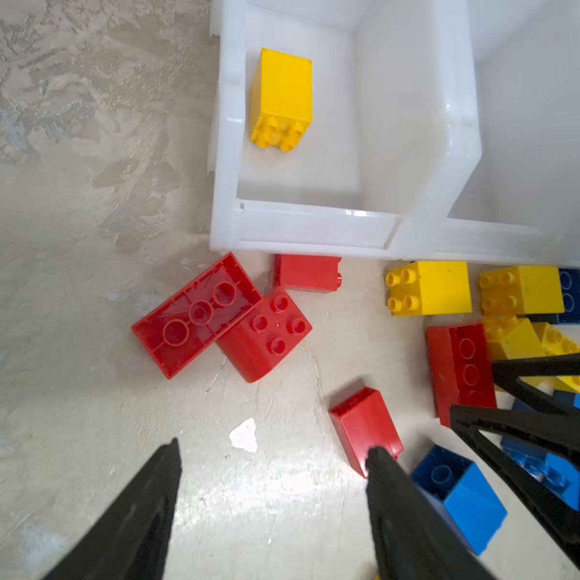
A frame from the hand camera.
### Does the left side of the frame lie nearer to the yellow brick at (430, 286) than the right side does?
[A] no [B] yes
A

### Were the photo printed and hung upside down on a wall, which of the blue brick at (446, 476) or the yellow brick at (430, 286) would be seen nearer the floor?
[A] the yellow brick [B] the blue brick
A

